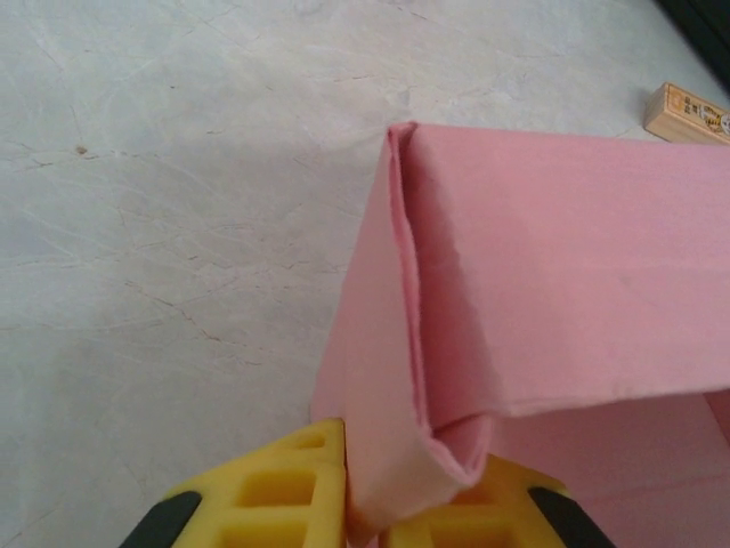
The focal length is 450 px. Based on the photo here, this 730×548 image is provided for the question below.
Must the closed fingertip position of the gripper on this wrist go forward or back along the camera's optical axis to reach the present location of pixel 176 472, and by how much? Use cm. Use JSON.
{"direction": "forward", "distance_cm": 2.8}

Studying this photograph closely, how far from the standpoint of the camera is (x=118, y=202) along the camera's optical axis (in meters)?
0.15

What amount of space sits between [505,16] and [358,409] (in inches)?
11.20

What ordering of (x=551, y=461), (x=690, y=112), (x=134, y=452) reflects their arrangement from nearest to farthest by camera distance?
(x=134, y=452), (x=551, y=461), (x=690, y=112)

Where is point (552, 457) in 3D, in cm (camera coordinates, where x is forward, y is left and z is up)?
(14.2, -6.2, -5.8)

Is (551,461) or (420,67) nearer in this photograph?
(551,461)

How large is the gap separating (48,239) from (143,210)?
3.0 cm

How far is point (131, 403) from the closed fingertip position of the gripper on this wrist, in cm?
7.3

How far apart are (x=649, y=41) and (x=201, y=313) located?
33.8cm

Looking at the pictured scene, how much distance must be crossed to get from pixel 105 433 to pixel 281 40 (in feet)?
0.61

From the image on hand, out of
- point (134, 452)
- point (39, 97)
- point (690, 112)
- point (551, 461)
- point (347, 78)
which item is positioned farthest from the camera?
point (690, 112)

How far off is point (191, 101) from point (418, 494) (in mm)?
180

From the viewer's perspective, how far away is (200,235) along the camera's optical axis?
0.16m

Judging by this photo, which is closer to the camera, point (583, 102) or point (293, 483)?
point (293, 483)

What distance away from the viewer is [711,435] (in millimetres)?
156

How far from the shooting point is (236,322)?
0.14m

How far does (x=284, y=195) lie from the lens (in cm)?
17.2

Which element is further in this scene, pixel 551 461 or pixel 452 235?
pixel 551 461

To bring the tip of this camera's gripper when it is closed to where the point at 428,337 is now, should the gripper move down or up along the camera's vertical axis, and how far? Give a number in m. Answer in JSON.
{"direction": "up", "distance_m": 0.027}

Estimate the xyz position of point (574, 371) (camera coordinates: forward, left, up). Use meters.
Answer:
(0.052, -0.025, -0.011)

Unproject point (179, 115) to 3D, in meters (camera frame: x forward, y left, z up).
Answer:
(0.179, 0.072, 0.064)

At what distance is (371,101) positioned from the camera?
0.683 ft

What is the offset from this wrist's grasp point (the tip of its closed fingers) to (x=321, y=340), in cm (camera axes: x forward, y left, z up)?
(5.4, 1.3, 1.4)

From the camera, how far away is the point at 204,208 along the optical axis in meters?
0.16

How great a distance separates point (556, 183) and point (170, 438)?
116 millimetres

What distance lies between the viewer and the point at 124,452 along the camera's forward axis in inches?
4.72

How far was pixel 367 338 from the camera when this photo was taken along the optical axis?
71 millimetres
